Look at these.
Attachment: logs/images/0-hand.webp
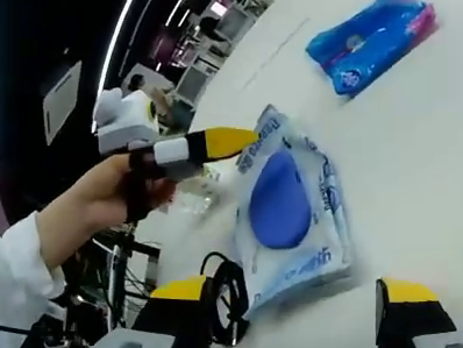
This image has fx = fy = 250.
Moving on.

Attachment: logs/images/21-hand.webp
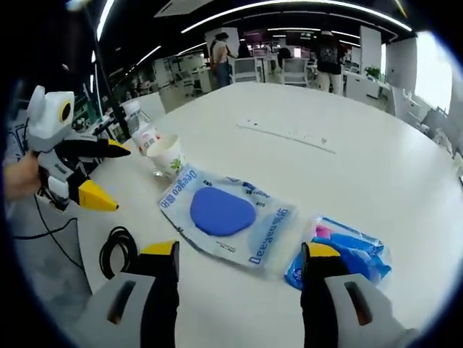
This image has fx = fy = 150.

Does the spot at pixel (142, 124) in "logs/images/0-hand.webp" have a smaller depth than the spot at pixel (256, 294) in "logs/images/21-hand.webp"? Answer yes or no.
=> No.
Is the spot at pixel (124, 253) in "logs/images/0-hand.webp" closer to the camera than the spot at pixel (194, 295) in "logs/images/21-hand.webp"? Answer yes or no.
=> No.
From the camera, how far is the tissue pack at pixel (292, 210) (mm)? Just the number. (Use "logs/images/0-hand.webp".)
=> 203
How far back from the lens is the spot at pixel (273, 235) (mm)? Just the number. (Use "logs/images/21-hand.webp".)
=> 172
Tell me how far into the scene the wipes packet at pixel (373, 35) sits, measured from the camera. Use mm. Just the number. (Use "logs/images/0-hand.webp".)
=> 181
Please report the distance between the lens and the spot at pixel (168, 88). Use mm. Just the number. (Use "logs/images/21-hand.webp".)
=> 4306
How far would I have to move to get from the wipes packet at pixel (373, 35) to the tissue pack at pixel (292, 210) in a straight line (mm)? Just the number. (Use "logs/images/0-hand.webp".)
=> 187
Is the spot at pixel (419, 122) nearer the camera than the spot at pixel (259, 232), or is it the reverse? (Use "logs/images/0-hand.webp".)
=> spot at pixel (419, 122)
